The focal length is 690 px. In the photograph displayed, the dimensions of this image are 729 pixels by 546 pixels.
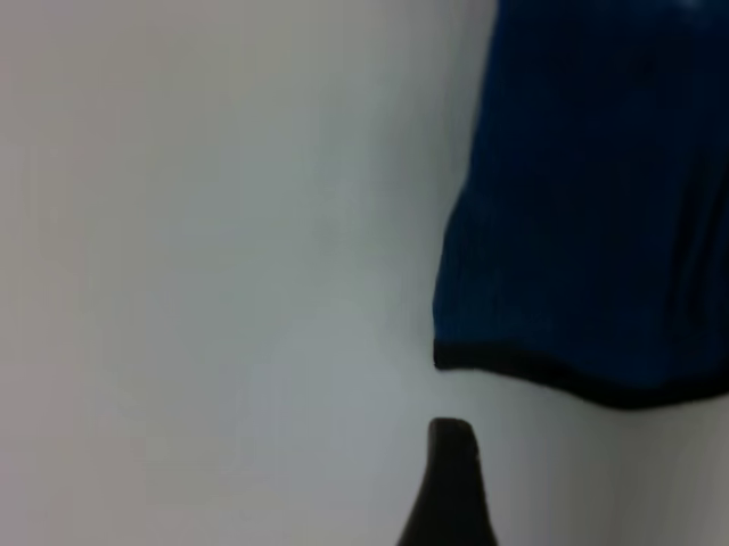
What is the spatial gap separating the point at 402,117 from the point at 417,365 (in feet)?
0.263

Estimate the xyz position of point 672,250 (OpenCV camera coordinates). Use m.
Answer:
(0.091, -0.008, 0.201)

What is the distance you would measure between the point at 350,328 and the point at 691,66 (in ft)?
0.402

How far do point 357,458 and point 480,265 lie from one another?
8.3 cm

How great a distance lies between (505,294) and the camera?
20.6cm

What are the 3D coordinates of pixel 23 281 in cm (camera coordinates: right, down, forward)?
(-10.8, 0.1, 22.5)

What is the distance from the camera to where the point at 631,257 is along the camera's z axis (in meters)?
0.203

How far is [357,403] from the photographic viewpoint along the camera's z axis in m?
0.233

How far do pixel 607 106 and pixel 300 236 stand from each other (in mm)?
96

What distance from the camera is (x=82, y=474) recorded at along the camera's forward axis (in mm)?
248

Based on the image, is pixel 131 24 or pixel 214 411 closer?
pixel 131 24

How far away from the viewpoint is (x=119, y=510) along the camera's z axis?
253 millimetres

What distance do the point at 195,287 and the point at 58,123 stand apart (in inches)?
2.48

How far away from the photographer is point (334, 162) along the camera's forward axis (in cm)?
20.7

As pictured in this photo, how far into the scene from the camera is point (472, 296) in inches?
8.19

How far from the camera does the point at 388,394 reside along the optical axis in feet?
0.758

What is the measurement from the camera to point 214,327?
227mm

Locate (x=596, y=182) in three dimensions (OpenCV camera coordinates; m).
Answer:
(0.067, -0.027, 0.197)

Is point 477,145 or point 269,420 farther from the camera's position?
point 269,420

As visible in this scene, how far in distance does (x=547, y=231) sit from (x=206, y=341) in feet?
0.373

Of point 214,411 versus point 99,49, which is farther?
point 214,411
